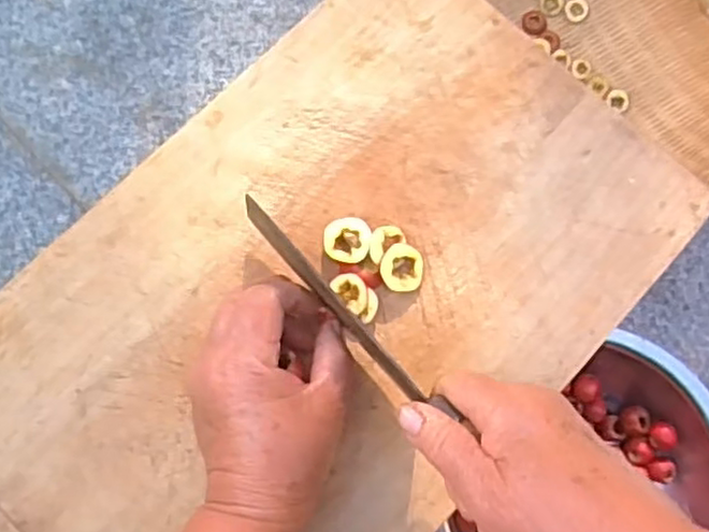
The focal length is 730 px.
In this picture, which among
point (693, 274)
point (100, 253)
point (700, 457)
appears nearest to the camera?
point (100, 253)

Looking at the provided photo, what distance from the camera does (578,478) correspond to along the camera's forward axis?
307 mm

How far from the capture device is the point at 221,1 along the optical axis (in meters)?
0.809

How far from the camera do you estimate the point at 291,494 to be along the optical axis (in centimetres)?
36.1

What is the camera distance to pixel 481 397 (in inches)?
13.70

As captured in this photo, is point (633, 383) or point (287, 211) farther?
point (633, 383)

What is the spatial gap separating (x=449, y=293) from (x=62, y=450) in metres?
0.247

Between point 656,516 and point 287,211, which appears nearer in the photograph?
point 656,516

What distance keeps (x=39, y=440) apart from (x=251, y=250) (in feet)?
0.544

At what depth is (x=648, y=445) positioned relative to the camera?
2.307ft

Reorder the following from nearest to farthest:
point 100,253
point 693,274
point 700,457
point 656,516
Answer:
point 656,516
point 100,253
point 700,457
point 693,274

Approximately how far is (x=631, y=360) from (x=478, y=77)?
387 millimetres

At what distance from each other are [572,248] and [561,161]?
5.7 cm

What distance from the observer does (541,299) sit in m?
0.451

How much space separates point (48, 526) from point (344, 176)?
26.9 cm

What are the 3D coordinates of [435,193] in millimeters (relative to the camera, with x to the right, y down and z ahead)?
(52, -46, 462)

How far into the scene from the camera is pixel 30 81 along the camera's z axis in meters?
0.793

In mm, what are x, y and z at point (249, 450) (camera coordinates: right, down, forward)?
(-52, 91, 361)

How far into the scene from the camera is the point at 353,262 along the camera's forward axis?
44.2 centimetres

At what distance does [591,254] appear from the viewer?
45.9 centimetres

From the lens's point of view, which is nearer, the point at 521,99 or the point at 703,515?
the point at 521,99

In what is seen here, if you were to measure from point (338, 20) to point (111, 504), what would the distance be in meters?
0.331

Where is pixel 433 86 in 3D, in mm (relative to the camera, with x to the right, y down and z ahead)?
(52, -118, 472)
